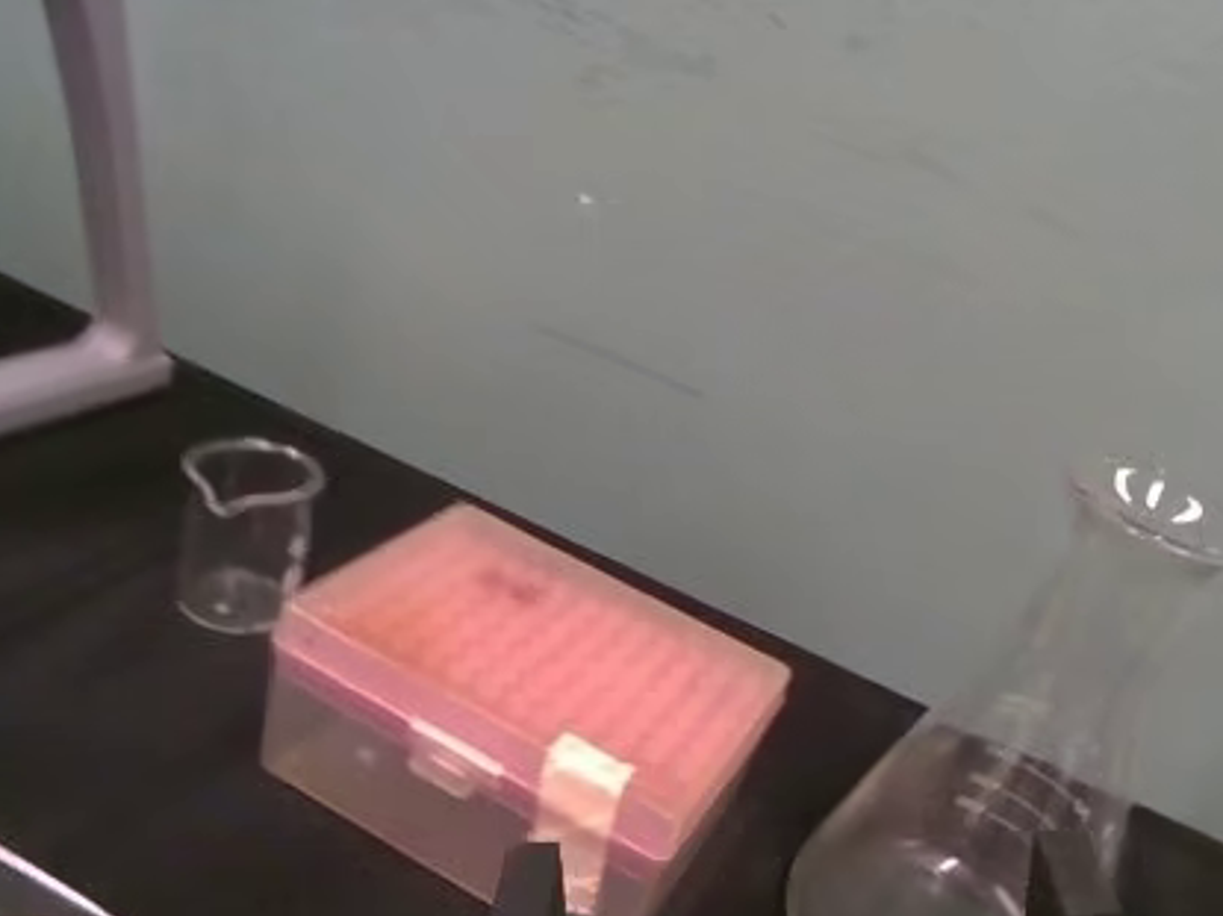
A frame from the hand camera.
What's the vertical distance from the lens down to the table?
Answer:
~238mm
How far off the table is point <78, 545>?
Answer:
~0mm
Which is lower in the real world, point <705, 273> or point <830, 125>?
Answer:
point <705, 273>
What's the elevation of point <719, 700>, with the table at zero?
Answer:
~49mm
